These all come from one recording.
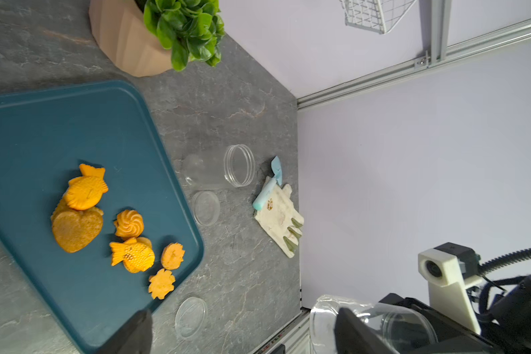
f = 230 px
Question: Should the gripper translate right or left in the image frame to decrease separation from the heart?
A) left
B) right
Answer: A

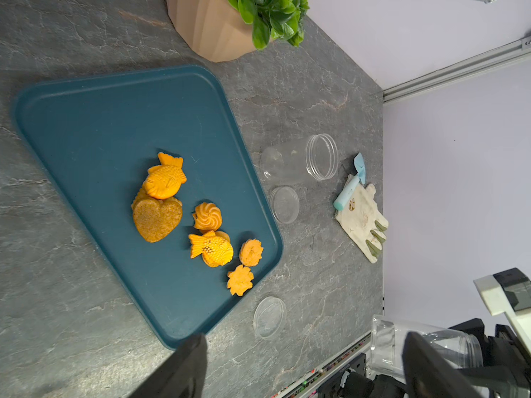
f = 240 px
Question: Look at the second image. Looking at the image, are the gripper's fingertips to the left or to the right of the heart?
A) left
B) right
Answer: B

